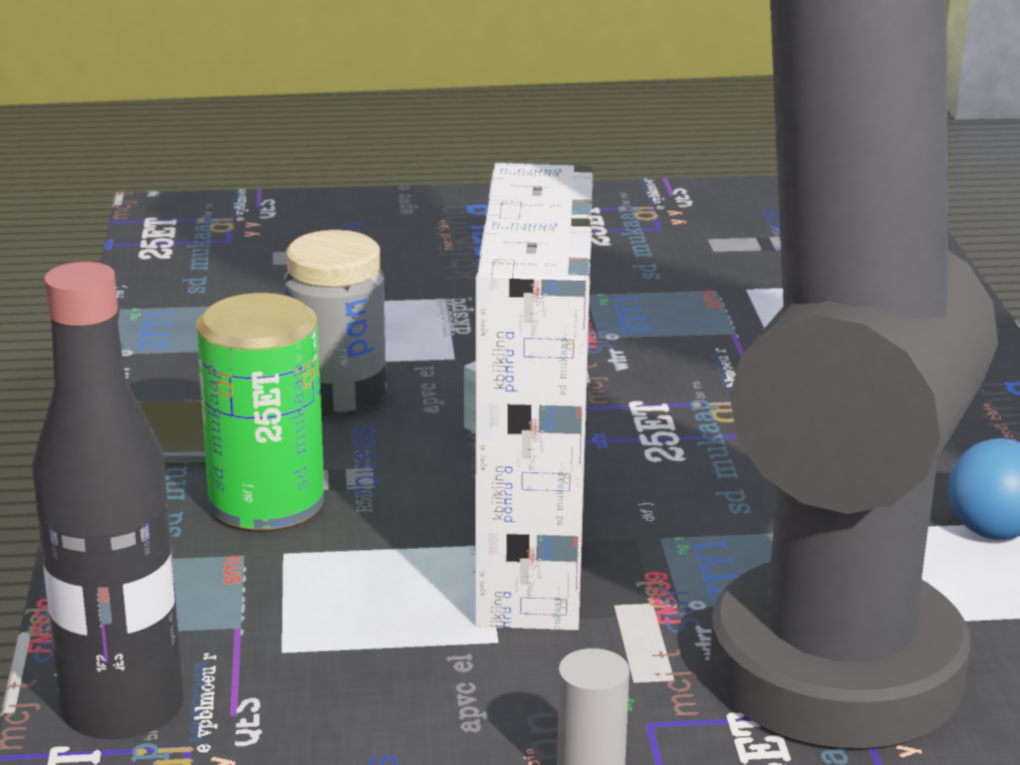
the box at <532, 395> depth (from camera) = 97.4 centimeters
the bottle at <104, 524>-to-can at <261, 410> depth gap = 18.4 centimeters
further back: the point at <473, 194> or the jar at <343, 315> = the point at <473, 194>
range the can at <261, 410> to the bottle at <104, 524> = 19.6 centimeters
